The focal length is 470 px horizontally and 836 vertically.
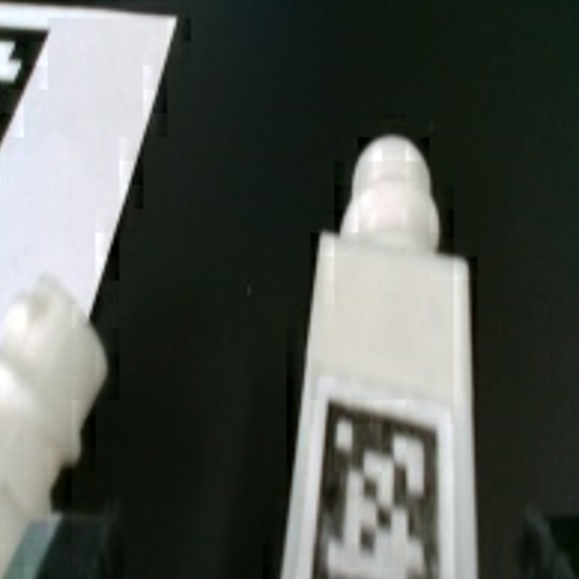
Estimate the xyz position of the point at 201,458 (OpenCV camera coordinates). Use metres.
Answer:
(-0.022, 0.023, 0.116)

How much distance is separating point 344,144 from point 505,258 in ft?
0.17

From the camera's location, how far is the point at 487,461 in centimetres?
11.3

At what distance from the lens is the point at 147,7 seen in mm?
190

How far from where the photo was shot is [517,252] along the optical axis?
0.447ft

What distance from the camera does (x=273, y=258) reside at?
139mm

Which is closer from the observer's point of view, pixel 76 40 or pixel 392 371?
pixel 392 371

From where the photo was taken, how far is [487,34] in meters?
0.17

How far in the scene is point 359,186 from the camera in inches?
4.65

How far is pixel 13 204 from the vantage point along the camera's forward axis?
15.2 centimetres

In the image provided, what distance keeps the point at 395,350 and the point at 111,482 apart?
71 mm

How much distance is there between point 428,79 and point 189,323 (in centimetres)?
9.7

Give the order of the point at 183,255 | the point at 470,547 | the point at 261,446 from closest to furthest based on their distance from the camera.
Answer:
the point at 470,547 → the point at 261,446 → the point at 183,255

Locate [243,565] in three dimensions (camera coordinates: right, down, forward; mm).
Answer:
(-10, 35, 106)

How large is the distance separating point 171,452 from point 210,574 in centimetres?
2.1

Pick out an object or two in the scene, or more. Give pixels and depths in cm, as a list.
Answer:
- leg (386, 344): 8.9 cm
- black counter (222, 329): 13.0 cm
- marker board (43, 135): 16.3 cm

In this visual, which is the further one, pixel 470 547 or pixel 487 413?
pixel 487 413

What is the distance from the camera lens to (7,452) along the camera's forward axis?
92 millimetres
